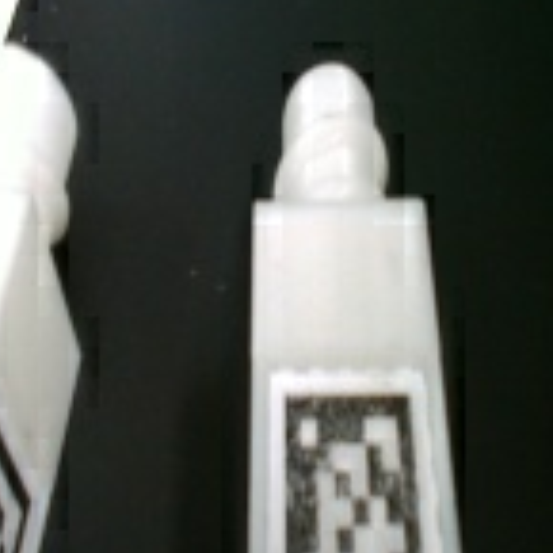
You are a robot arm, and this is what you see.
(1) What's the depth of pixel [444, 307] in this frame? Use inches. Answer in JSON.
Solution: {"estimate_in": 5.2}
(2) Estimate the camera's range to pixel [322, 24]. Use inches. Answer in JSON.
Solution: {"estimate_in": 6.4}
(3) What distance is pixel [429, 70] from the camera at? Use inches. Answer in JSON.
Solution: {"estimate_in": 6.2}
(4) Which object lies further away from the lens, pixel [47, 390] or pixel [287, 47]? Answer in JSON.
Solution: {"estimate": "pixel [287, 47]"}
